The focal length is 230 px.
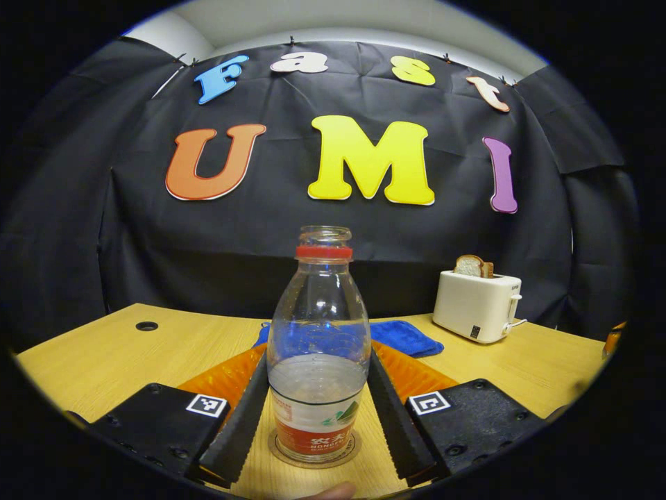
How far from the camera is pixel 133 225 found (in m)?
0.436

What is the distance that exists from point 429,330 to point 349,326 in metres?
0.466

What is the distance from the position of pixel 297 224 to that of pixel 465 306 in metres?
0.450

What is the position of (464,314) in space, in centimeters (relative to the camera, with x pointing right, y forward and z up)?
(30.2, 41.8, -16.5)

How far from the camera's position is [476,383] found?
0.207 feet

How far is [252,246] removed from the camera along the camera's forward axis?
1.624 feet

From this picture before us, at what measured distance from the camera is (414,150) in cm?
53.8

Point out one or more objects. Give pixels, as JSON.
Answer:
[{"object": "round clear coaster", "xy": [316, 464]}, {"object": "clear water bottle", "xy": [319, 312]}]

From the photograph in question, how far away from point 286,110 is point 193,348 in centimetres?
72.1

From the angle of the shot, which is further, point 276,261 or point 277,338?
point 276,261

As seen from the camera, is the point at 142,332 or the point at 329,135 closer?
the point at 142,332

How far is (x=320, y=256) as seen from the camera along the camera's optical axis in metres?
0.101

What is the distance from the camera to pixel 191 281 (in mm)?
477

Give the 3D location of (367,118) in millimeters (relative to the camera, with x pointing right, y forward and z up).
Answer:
(107, 536, 440)

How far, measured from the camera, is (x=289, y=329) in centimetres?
9.7

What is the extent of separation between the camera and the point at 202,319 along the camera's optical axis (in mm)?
438

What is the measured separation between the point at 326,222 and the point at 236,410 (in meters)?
0.488

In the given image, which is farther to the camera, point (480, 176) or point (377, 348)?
point (480, 176)
